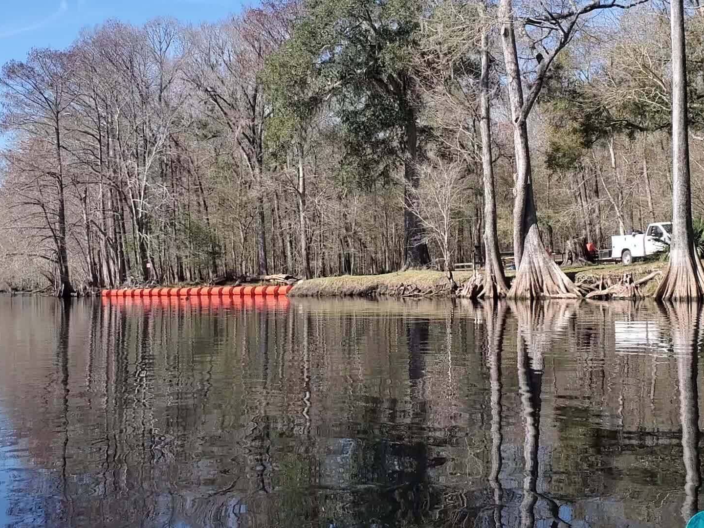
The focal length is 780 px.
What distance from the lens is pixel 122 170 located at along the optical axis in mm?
46452

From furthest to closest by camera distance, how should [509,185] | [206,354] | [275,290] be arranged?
[509,185] > [275,290] > [206,354]

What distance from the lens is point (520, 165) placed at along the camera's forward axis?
24.6 metres

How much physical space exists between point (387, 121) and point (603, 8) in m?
13.6

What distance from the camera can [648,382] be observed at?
25.1ft

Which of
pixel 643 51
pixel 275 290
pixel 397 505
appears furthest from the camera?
pixel 275 290

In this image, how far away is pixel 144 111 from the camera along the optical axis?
150ft

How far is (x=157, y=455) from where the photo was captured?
5.46 meters

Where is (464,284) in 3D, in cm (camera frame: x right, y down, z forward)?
(419, 77, 2882)

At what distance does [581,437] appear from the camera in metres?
5.43

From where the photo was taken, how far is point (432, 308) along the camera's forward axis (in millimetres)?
23167

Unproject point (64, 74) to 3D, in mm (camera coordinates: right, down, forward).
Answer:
(-16223, -10743, 45635)

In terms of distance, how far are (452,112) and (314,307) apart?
1072 centimetres

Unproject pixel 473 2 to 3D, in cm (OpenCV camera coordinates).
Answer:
(399, -858, 2545)

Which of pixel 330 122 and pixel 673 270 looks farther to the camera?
pixel 330 122

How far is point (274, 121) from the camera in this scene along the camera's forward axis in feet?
113

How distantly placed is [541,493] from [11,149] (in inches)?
1889

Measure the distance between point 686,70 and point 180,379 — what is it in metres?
20.2

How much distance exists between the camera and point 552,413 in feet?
20.5

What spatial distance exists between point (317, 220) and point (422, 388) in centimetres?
3754

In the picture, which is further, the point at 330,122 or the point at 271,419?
the point at 330,122

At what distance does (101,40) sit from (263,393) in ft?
136
